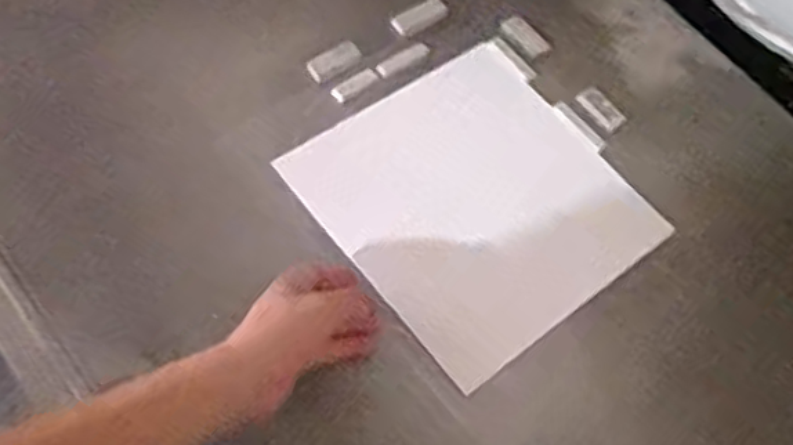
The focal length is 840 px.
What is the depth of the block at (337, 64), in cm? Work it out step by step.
Opposite edges: (310, 74), (358, 48)
Real size ≈ 5.1 cm
Size in the image = √((358 − 310)² + (74 − 48)²) = 55 px
Distance = focal length × real size / size in the image = 840 × 5.1 / 55 = 77.9 cm
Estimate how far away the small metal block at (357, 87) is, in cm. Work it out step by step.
Opposite edges: (334, 97), (375, 72)
Real size ≈ 4.5 cm
Size in the image = √((375 − 334)² + (97 − 72)²) = 48 px
Distance = focal length × real size / size in the image = 840 × 4.5 / 48 = 78.8 cm
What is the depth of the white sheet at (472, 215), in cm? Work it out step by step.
Opposite edges: (388, 96), (573, 312)
Real size ≈ 25.0 cm
Size in the image = √((573 − 388)² + (312 − 96)²) = 284 px
Distance = focal length × real size / size in the image = 840 × 25.0 / 284 = 73.9 cm
